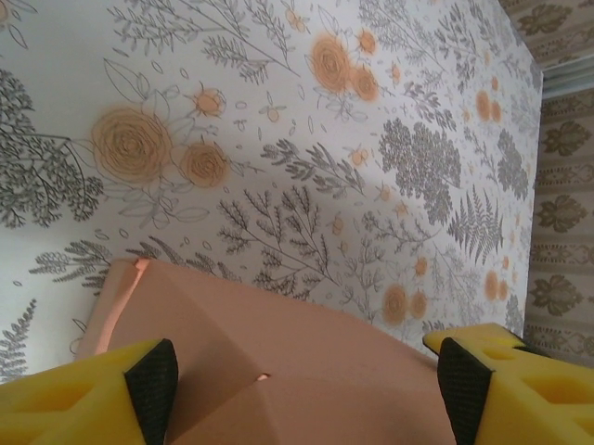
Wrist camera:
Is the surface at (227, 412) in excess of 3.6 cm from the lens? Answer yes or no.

yes

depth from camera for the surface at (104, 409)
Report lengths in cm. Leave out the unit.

6.2

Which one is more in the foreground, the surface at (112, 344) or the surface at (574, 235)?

surface at (112, 344)

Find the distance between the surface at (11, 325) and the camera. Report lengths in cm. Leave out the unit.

15.8

